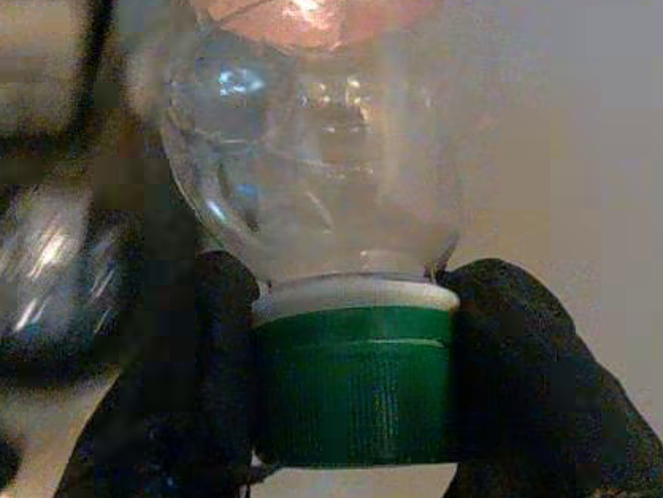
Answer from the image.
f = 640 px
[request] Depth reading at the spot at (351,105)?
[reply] About 3.7 inches from the camera.
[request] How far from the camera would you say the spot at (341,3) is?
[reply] 3.8 inches or so.
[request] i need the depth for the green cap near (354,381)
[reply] 3.0 inches.
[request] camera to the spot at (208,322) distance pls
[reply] Approximately 3.0 inches.
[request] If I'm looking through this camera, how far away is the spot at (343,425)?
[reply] I'd estimate 2.9 inches.
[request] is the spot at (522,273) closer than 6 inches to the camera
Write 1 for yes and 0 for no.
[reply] 1
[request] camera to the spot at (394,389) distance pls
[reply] The depth is 3.0 inches.
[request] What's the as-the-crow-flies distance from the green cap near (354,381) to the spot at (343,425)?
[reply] 0.2 inches
